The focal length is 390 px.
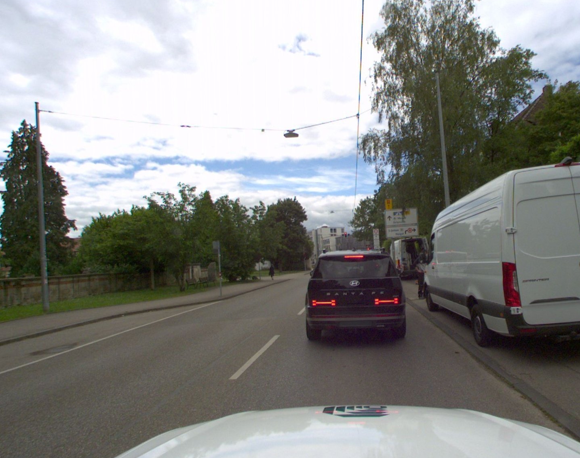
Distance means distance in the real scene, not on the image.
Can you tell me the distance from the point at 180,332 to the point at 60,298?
16.0 metres

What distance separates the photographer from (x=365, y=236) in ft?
208

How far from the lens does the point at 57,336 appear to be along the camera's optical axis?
11.5 m

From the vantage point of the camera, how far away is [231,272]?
34.8 meters

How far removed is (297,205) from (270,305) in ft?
163

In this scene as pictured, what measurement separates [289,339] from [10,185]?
53.7m

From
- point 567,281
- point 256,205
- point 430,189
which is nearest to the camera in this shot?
point 567,281

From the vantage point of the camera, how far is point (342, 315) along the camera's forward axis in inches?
261

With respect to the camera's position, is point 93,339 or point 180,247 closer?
point 93,339

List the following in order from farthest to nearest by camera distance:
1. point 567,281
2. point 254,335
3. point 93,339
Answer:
point 93,339
point 254,335
point 567,281

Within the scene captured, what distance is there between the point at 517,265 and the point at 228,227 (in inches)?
1171

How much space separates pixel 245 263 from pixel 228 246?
2049 millimetres

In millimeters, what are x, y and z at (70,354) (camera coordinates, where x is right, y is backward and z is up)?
(-4296, -8492, -2519)

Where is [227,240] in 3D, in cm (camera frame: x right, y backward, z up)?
(-504, -3490, -108)

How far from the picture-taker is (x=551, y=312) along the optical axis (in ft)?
14.8

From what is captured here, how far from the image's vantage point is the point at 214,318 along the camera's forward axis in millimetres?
12015

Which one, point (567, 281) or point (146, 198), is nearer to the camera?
point (567, 281)

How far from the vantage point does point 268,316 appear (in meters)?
11.1

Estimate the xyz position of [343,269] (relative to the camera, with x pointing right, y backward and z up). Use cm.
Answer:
(123, -860, -89)

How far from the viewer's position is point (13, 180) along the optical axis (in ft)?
167

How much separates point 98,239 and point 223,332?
26.7m

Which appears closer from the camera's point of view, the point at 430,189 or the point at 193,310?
the point at 193,310

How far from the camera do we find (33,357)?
8.72 meters
